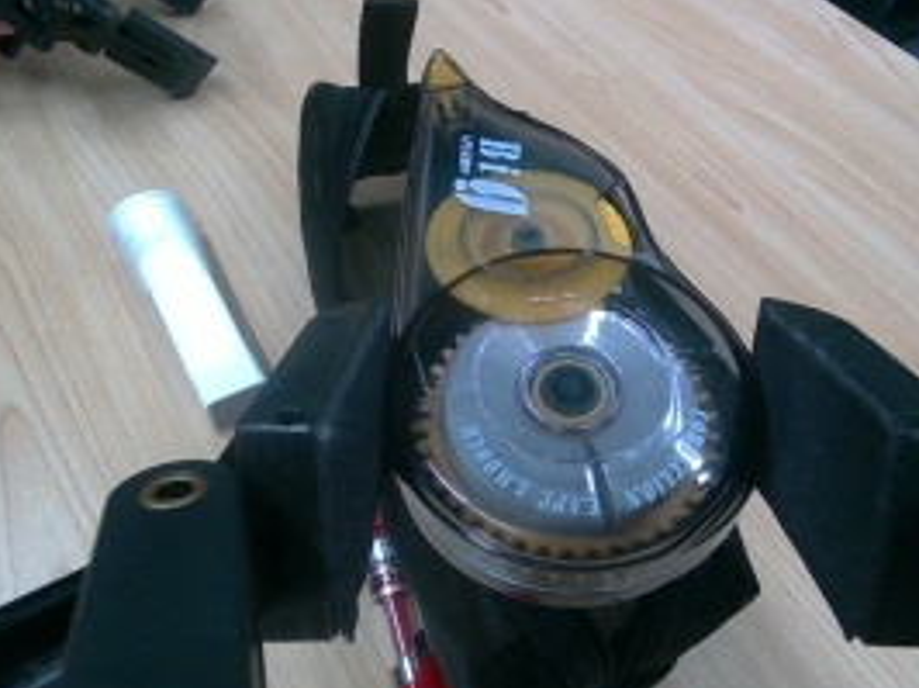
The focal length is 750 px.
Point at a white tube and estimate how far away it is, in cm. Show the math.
Pixel: (153, 229)
Endpoints: (158, 310), (213, 281)
Size in the image = √((213 - 158)² + (310 - 281)²) = 62 px
True size ≈ 1.9 cm
Distance = focal length × true size / size in the image = 750 × 1.9 / 62 = 23.0 cm
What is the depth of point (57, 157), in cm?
30.3
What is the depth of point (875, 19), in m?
1.468
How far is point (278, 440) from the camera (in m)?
0.070
